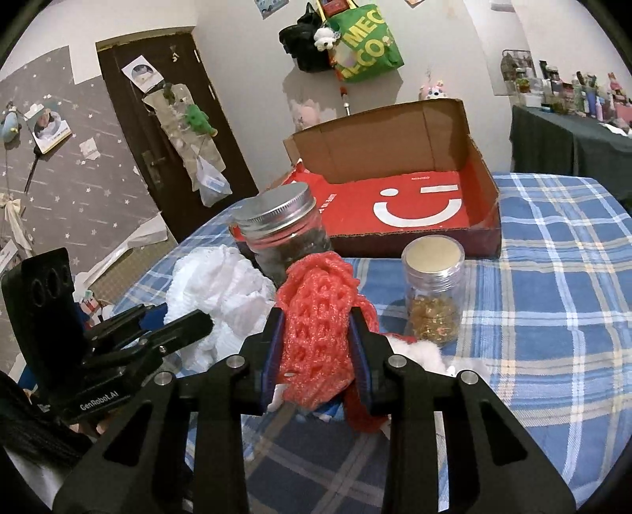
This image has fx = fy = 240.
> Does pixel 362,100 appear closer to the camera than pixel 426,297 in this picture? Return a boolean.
false
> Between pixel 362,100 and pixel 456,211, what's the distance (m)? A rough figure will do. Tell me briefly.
approx 1.16 meters
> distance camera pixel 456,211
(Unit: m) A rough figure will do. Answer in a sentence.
I'd estimate 0.28 meters.
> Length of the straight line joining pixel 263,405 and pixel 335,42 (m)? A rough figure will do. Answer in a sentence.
The distance is about 1.28 meters.
